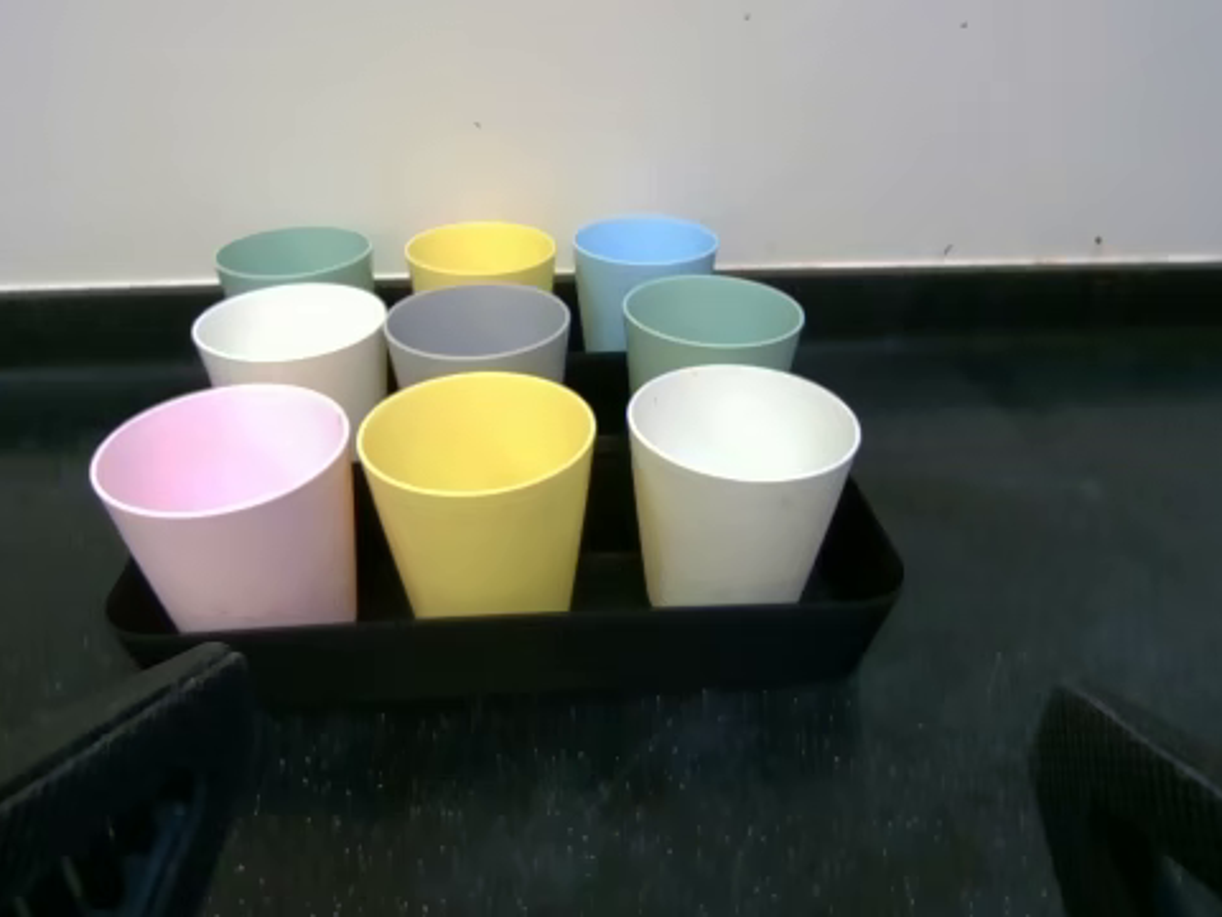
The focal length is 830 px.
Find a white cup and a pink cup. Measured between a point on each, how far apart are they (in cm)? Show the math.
White cup: at (747, 434), depth ≈ 29.9 cm
Pink cup: at (220, 472), depth ≈ 28.1 cm
Gap in the image plane ≈ 18.4 cm
Depth gap = 29.9 − 28.1 = 1.8 cm
Distance = √(gap in the image plane² + depth gap²) = √(18.4² + 1.8²) = 18.5 cm
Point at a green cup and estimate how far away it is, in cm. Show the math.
Pixel: (706, 319)
Edge pixels: (626, 337), (803, 313)
Apparent size = √((803 − 626)² + (337 − 313)²) = 179 px
Physical size ≈ 7.5 cm
Depth = focal length × physical size / apparent size = 830 × 7.5 / 179 = 34.8 cm
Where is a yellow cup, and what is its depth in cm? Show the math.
Pixel: (474, 441)
Edge pixels: (476, 373), (476, 612)
Apparent size = 612 − 373 = 239 px
Physical size ≈ 8.3 cm
Depth = focal length × physical size / apparent size = 830 × 8.3 / 239 = 28.8 cm
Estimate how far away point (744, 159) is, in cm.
45.7
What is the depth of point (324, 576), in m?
0.268
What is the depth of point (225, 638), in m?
0.254
